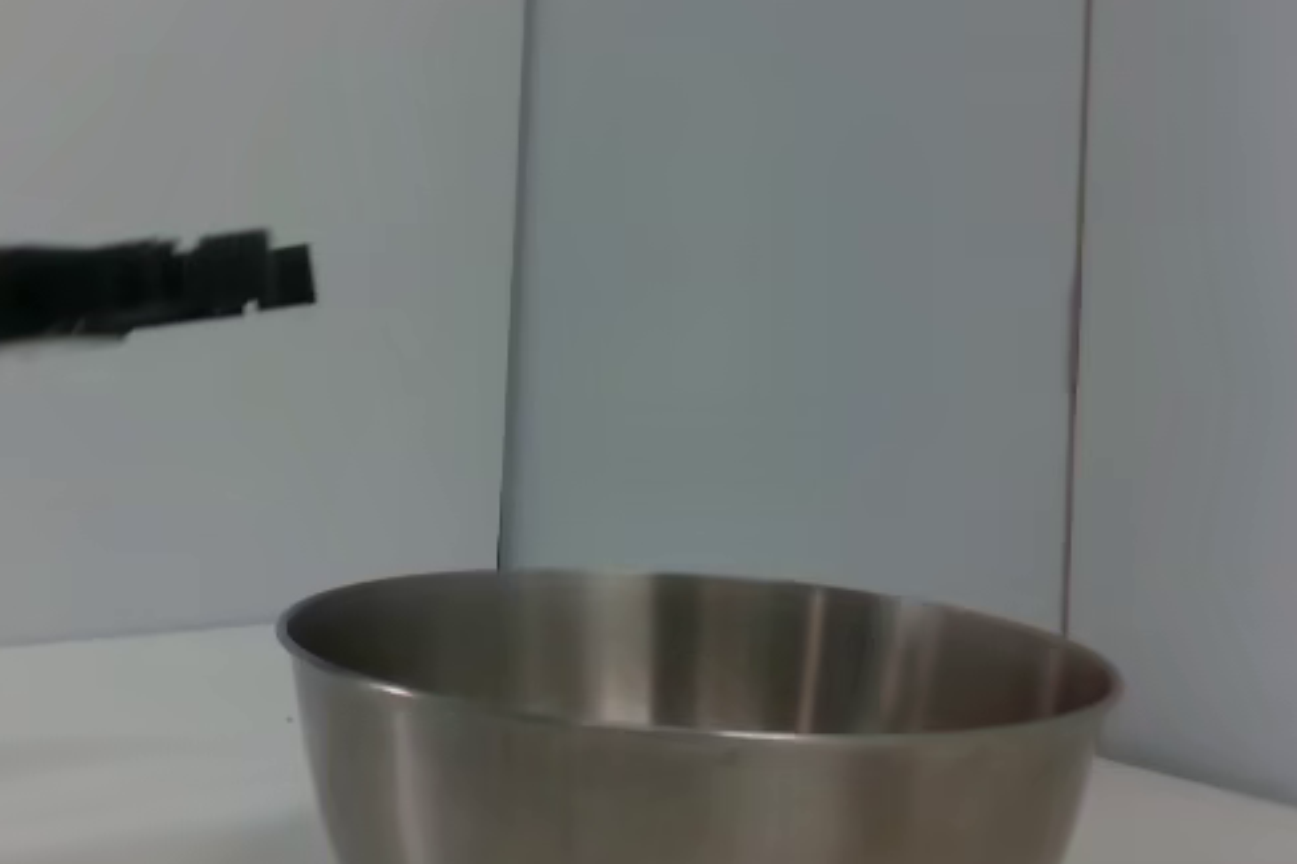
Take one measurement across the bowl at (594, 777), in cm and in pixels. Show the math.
True span ≈ 18.8 cm
Opposite edges: (314, 780), (1083, 780)
Apparent span = 1083 - 314 = 769 px
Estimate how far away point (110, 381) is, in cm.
87.4
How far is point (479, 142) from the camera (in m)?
1.009
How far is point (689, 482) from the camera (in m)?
0.926
